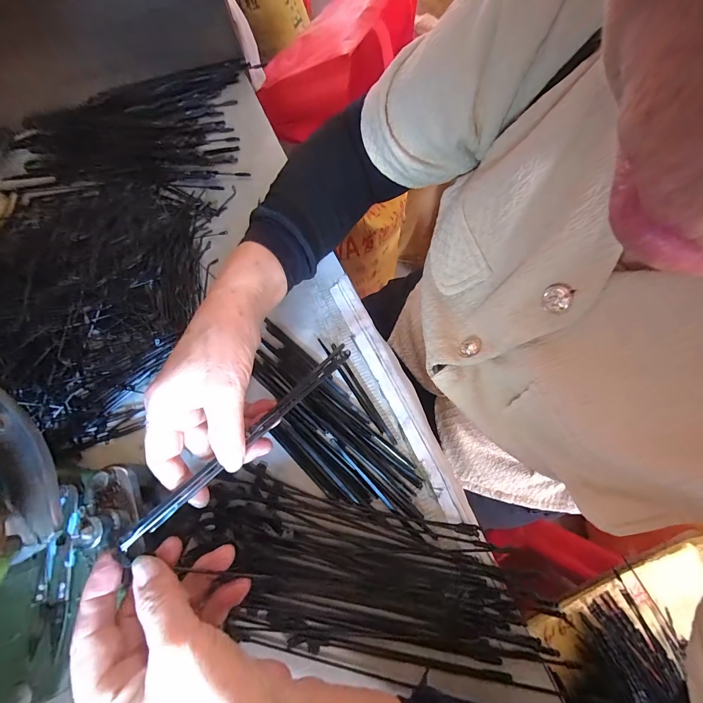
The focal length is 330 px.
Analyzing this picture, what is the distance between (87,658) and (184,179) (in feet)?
1.286

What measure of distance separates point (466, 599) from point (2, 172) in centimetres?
61.2

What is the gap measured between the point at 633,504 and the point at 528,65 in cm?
25.3

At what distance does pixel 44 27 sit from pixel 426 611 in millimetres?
638

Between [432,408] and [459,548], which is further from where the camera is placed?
[432,408]

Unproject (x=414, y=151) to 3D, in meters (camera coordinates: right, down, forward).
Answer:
(0.050, -0.161, 0.268)

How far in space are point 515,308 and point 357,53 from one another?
574mm

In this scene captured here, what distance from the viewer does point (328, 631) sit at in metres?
0.223

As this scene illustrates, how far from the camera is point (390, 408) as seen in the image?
0.274 m

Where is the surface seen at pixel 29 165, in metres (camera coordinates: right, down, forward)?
(-0.365, -0.211, 0.378)

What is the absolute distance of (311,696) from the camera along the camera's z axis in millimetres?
157

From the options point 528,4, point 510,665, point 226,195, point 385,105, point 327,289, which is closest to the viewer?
point 528,4

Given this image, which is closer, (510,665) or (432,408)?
(510,665)

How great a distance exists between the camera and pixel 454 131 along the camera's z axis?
234 mm

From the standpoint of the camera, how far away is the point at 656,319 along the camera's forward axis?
16.6 centimetres

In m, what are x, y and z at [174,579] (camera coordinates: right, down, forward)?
(-0.095, 0.123, 0.179)

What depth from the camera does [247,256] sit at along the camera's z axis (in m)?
0.240

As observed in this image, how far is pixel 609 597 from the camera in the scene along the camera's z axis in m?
0.402

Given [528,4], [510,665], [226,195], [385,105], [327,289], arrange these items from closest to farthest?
1. [528,4]
2. [510,665]
3. [385,105]
4. [327,289]
5. [226,195]

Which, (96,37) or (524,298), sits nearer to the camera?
(524,298)

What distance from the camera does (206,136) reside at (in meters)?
0.388

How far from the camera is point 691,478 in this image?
14.5 cm

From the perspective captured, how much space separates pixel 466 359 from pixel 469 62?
7.42 inches
